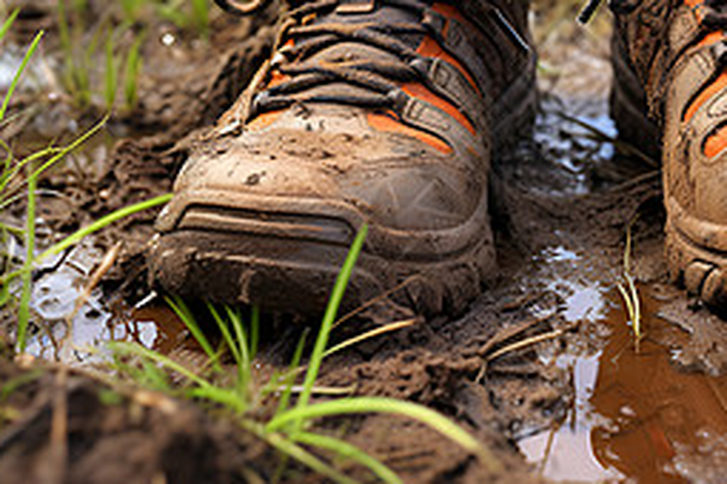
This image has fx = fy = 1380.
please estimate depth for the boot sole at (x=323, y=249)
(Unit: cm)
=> 43.5
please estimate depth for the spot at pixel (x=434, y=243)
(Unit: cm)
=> 45.9
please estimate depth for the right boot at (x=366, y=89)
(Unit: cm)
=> 49.5
